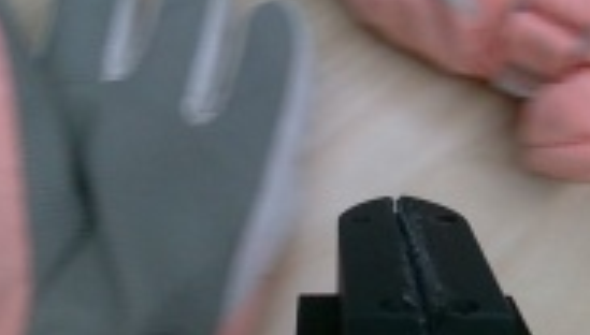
am i right that the point at <327, 204> is further from camera than the grey-palmed glove at <120, 185>
Yes or no? Yes.
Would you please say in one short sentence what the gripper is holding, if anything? The gripper isn't holding anything.
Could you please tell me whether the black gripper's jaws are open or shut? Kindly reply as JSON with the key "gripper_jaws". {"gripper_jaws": "shut"}
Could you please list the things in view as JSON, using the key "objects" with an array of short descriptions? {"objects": ["glove with a grey palm and whitish edging", "pink fabric item with grey patches, resembling a glove", "black gripper jaws", "pale beige surface"]}
